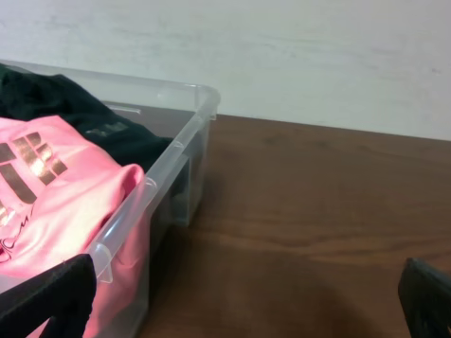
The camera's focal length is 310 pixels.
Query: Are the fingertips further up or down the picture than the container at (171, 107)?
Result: down
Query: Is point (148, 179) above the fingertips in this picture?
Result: yes
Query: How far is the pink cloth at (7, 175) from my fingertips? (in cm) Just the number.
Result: 20.5
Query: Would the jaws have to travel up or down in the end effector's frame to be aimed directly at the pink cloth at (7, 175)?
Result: down
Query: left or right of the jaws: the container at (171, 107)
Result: left
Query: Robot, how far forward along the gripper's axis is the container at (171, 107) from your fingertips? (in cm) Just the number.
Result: 27.7
